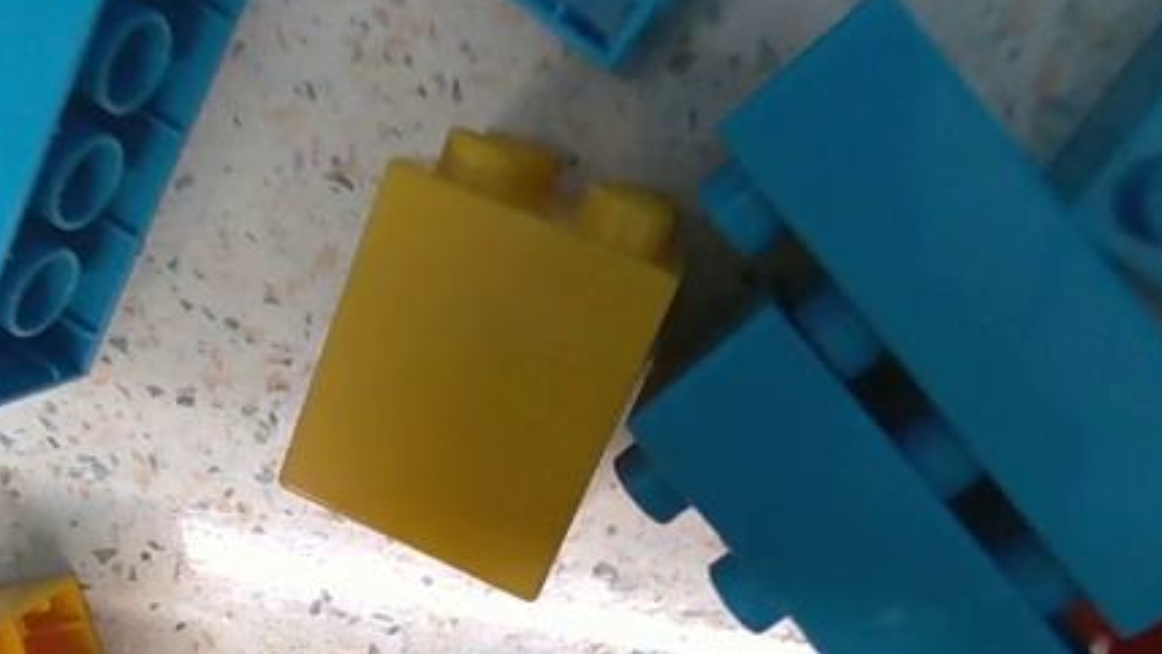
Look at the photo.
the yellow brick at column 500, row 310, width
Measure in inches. 1.2 inches wide.
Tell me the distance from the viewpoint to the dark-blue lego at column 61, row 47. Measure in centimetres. Maybe 11.3 centimetres.
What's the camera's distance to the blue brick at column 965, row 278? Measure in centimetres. The camera is 9.7 centimetres from the blue brick at column 965, row 278.
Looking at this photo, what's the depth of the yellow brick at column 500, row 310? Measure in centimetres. Maybe 10.7 centimetres.
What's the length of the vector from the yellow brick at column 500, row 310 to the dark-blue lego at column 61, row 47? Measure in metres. 0.055 metres
